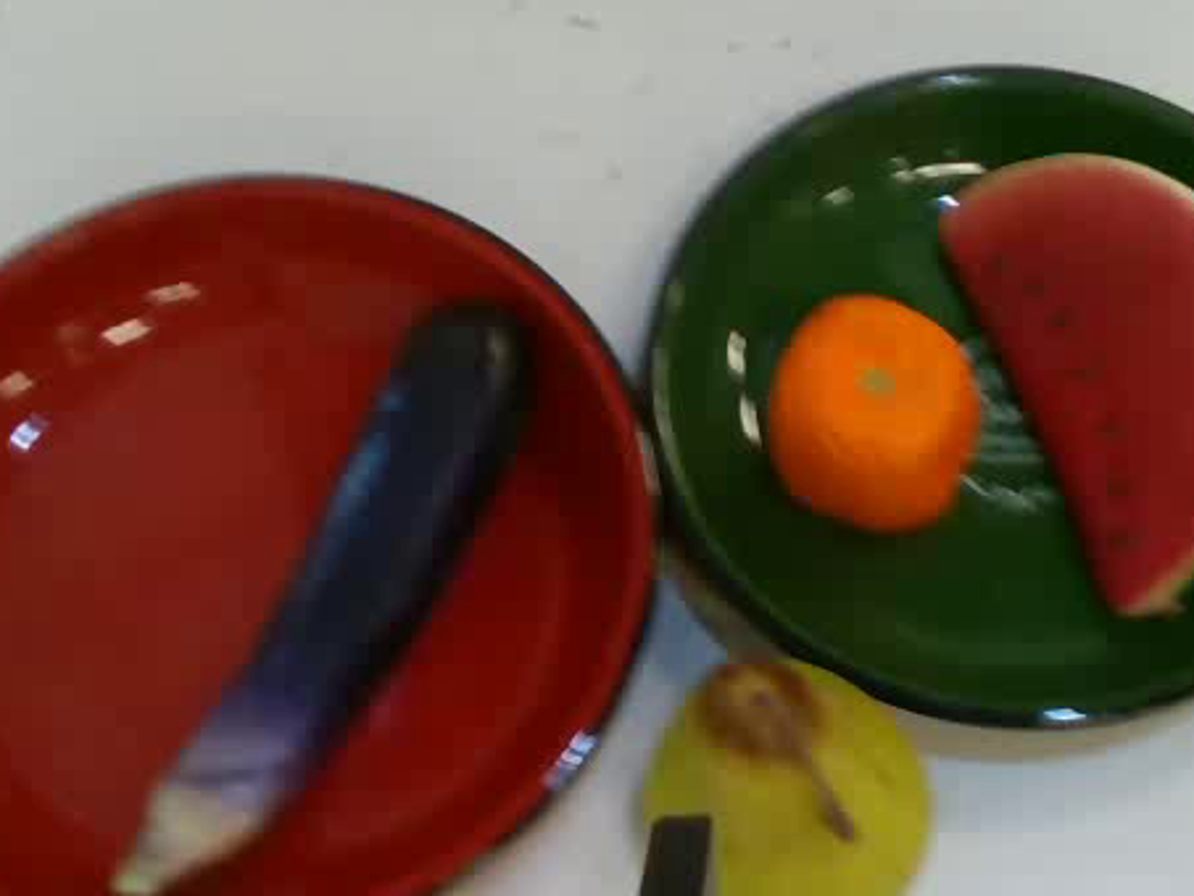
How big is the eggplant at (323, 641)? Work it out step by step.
Real size ≈ 18.0 cm
Edge pixels: (194, 871), (507, 315)
Apparent size = √((507 − 194)² + (871 − 315)²) = 638 px
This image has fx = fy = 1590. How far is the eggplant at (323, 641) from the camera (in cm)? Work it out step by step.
Depth = focal length × real size / apparent size = 1590 × 18.0 / 638 = 44.9 cm
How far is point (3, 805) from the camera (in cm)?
45.4
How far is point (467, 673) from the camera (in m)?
0.472
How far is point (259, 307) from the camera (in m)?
0.511
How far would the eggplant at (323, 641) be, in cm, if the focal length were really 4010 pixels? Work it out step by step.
Depth = focal length × real size / apparent size = 4010 × 18.0 / 638 = 113.1 cm
